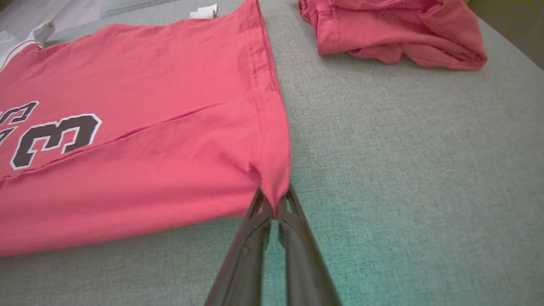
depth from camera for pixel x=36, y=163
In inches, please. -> 5.7in
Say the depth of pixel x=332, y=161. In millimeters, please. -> 143mm
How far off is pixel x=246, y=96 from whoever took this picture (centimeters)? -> 15.4cm
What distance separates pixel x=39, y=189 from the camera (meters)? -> 0.128m
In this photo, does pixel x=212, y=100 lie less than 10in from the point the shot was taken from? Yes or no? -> yes
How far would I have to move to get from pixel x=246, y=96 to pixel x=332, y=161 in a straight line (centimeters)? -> 7.8cm
